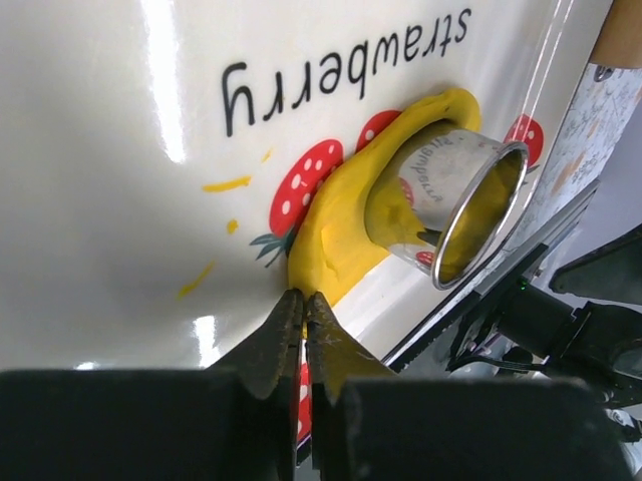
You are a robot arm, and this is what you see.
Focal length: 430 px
Which is farther out, the spot at <579, 359> or the spot at <279, 373>? Use a full sentence.
Given the spot at <579, 359> and the spot at <279, 373>, the farther one from the lens is the spot at <579, 359>.
Which is farther out, the spot at <59, 164> or the spot at <500, 40>? Use a full sentence.
Given the spot at <59, 164> and the spot at <500, 40>, the farther one from the lens is the spot at <500, 40>.
Which is farther out, the spot at <357, 288> or the spot at <492, 388>? Use a full sentence.
Given the spot at <357, 288> and the spot at <492, 388>, the farther one from the lens is the spot at <357, 288>.
